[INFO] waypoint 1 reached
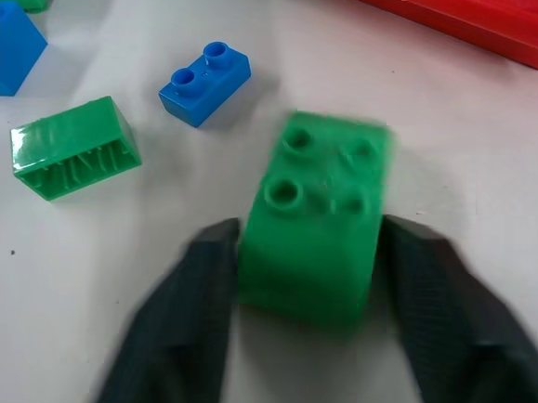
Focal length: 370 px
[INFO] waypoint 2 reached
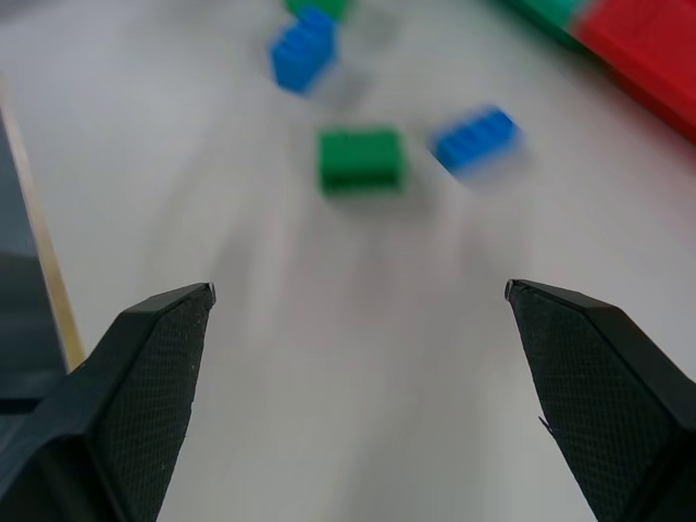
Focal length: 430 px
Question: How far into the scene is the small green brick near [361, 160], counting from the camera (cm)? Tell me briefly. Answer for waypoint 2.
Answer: Depth: 16.4 cm.

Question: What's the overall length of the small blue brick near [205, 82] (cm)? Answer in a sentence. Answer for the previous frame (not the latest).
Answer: It's about 3.5 cm long.

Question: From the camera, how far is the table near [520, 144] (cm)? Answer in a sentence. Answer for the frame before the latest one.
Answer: It's 12.2 cm away.

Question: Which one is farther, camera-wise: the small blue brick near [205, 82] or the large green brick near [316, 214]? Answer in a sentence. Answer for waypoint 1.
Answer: I think the small blue brick.

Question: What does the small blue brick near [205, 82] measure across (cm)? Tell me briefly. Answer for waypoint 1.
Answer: roughly 1.8 cm

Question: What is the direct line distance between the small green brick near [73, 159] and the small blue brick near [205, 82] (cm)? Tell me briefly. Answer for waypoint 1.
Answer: About 5.2 cm apart.

